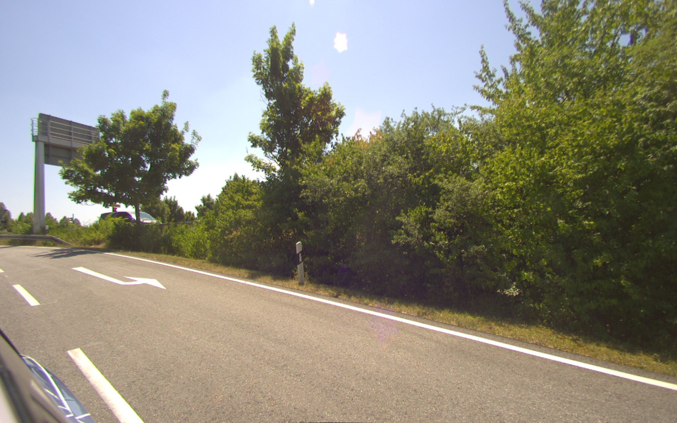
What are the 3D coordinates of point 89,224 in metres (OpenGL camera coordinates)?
(-15.03, -0.83, -21.66)

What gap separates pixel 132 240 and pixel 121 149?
4.39 m

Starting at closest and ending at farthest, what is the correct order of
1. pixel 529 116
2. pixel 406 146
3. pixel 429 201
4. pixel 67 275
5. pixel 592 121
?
pixel 592 121 → pixel 529 116 → pixel 429 201 → pixel 406 146 → pixel 67 275

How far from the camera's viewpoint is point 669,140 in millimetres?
4595

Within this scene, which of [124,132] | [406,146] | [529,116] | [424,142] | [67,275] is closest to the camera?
[529,116]

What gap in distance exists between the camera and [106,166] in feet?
54.5

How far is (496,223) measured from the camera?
6528 mm

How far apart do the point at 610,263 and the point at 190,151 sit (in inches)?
730

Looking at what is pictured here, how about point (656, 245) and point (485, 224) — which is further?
point (485, 224)

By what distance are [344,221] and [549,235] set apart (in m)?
4.11

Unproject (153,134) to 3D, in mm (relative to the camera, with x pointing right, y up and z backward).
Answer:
(-9476, 3875, -18589)

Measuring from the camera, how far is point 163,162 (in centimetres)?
1756

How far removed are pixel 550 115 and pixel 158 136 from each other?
57.9 feet

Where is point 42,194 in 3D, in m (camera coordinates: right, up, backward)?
(-19.87, 1.08, -24.05)

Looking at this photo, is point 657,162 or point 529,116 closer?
point 657,162

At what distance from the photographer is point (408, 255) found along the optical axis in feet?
21.5

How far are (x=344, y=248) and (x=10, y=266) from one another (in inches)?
456

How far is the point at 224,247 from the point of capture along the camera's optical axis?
1347cm

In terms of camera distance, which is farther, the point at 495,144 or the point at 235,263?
the point at 235,263

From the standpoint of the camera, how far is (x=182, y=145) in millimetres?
18561

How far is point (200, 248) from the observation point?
14183mm

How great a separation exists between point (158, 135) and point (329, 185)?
43.8 feet

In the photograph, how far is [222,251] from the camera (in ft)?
40.7
